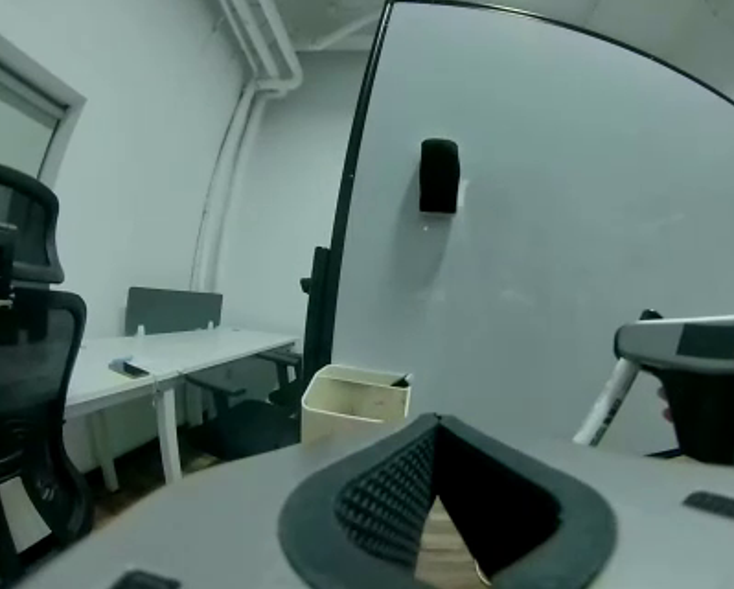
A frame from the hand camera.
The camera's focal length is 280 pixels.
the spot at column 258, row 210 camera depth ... 2193 millimeters
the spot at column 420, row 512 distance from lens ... 89 millimeters
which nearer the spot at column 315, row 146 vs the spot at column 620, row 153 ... the spot at column 620, row 153
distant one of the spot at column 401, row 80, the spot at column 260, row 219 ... the spot at column 260, row 219
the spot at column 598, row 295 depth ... 328 millimeters
